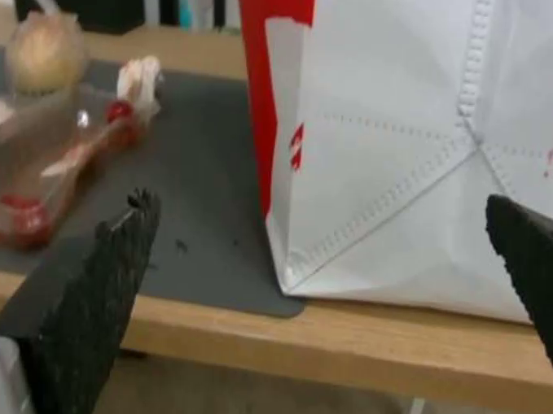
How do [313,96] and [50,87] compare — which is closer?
[313,96]

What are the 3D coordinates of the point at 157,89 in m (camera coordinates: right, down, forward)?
(-0.159, -0.119, 0.538)

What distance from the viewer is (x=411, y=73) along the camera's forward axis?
21.9cm

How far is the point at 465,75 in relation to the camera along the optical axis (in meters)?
0.21

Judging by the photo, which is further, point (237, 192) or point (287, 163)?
point (237, 192)

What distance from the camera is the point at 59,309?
0.07 metres

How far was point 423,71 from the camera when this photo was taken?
218 mm

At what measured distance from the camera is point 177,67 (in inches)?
24.25

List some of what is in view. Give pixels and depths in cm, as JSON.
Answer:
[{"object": "small knotted bag", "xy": [46, 51], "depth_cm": 48.0}, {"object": "crumpled tissue", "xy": [140, 80], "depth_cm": 47.1}, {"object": "red-and-white takeout bag", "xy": [455, 110], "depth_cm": 22.1}]

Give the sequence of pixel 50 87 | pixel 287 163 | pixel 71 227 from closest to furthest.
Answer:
pixel 287 163, pixel 71 227, pixel 50 87

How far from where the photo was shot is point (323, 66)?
0.744ft

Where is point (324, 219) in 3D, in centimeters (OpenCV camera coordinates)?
(3.1, 0.6, 25.5)

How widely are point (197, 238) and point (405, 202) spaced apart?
16.1cm

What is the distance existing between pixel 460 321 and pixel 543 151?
0.10m

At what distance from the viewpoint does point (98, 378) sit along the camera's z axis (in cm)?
8.7

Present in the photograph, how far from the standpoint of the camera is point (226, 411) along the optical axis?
3.605 ft

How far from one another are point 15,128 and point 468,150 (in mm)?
367

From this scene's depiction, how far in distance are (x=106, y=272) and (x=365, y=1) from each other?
0.575 feet
